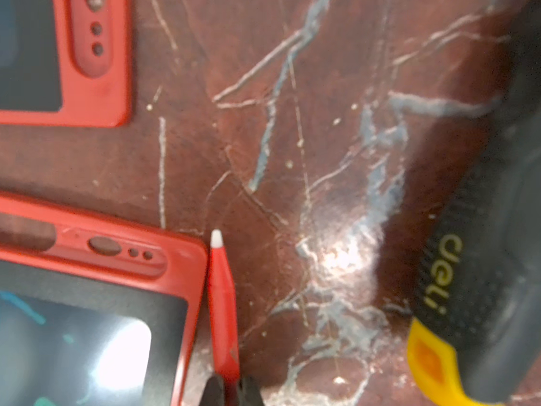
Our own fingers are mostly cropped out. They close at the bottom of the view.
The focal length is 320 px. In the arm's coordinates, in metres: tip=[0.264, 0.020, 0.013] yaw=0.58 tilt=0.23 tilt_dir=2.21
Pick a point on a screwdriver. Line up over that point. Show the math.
Screwdriver: pixel (504, 251)
Going straight down, the gripper lands at: (230, 392)
Gap right in the picture ≈ 0.055 m
Gap up in the picture ≈ 0.049 m
Picture right, in the arm's axes = (cos(yaw), sin(yaw)) = (cos(0.58), sin(0.58)) = (0.836, 0.548)
Picture up, in the arm's axes = (-sin(yaw), cos(yaw)) = (-0.548, 0.836)
Move = gap right × picture right + gap up × picture up = 0.055 × (0.836, 0.548) + 0.049 × (-0.548, 0.836) = (0.019, 0.071) m
New position = tip + move = (0.264, 0.020) + (0.019, 0.071) = (0.283, 0.091) m
Distance to move = √(0.019² + 0.071²) = 0.073 m
Lined up to begin with (within 0.02 m)? 0.073 ≥ 0.02, so no
